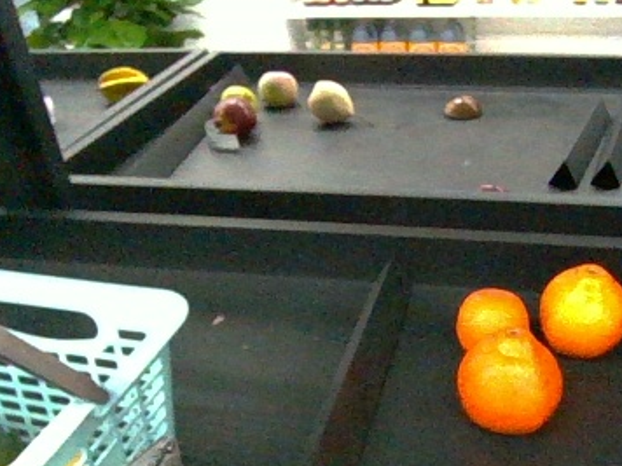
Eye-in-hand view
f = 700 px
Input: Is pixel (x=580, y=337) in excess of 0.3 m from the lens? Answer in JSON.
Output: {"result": true}
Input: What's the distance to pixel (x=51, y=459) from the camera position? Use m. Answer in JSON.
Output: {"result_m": 0.444}
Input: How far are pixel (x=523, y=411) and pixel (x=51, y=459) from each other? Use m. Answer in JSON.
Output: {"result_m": 0.382}
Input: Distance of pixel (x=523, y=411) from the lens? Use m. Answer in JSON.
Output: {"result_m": 0.595}
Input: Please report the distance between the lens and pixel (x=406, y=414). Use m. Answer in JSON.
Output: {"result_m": 0.673}
